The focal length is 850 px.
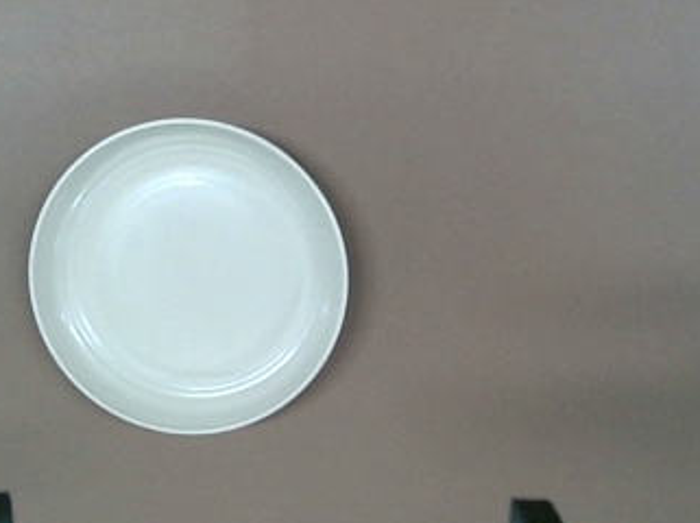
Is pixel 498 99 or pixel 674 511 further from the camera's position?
pixel 674 511

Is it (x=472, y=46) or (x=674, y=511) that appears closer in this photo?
(x=472, y=46)

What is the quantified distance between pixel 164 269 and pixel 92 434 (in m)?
0.125

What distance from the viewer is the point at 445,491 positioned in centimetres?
56.6

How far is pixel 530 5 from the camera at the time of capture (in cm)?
51.2

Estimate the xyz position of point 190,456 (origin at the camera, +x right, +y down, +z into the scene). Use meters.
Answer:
(-0.106, 0.129, 0.564)

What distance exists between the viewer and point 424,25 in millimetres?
514

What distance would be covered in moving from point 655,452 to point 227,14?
392mm

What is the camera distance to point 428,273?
0.541 meters

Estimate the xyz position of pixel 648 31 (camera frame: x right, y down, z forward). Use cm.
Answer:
(18.3, -14.1, 51.4)

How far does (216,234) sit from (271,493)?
17.7 cm

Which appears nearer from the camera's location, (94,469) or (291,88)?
(291,88)

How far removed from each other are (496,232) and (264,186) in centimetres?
14.8

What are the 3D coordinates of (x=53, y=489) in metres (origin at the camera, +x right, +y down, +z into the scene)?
(-0.200, 0.153, 0.569)

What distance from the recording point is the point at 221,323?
0.543 meters

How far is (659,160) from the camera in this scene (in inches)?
20.76

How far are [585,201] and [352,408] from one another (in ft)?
0.654

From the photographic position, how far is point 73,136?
0.528 m

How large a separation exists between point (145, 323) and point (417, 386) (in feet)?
0.592

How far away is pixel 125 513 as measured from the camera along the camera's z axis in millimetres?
572

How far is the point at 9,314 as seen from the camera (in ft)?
1.801
